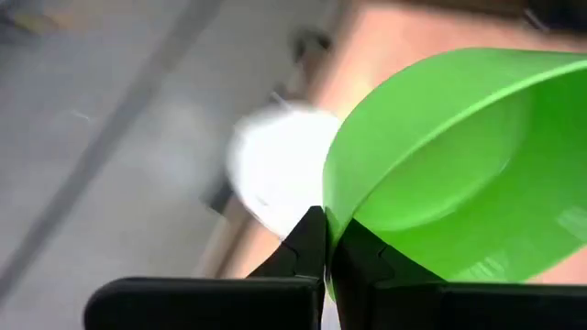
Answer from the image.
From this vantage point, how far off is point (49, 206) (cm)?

152.8 centimeters

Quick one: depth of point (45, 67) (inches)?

78.2 inches

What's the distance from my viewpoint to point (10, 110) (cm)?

185.5 centimeters

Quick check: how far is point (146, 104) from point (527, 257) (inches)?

75.7 inches

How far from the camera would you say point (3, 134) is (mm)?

1775 millimeters

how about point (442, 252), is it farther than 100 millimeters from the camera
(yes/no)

Yes

